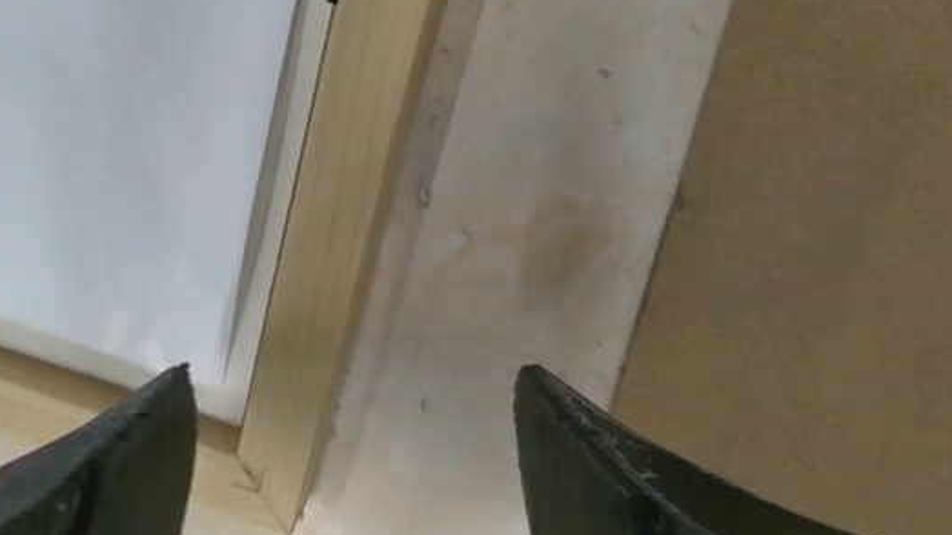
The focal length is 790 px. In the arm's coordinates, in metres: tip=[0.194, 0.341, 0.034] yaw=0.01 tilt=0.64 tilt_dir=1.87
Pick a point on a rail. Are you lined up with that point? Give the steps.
Rail: pixel (368, 159)
Spot straight below the gripper: (374, 347)
Error right in the picture ≈ 0.001 m
Error up in the picture ≈ 0.042 m
Picture right, in the arm's axes = (cos(yaw), sin(yaw)) = (cos(0.01), sin(0.01)) = (1.000, 0.010)
Picture up, in the arm's axes = (-sin(yaw), cos(yaw)) = (-0.010, 1.000)
Move = error right × picture right + error up × picture up = 0.001 × (1.000, 0.010) + 0.042 × (-0.010, 1.000) = (0.001, 0.042) m
New position = tip + move = (0.194, 0.341) + (0.001, 0.042) = (0.195, 0.383) m
Length of the move = √(0.001² + 0.042²) = 0.042 m
Lined up (within 0.02 m)? 0.042 ≥ 0.02, so no
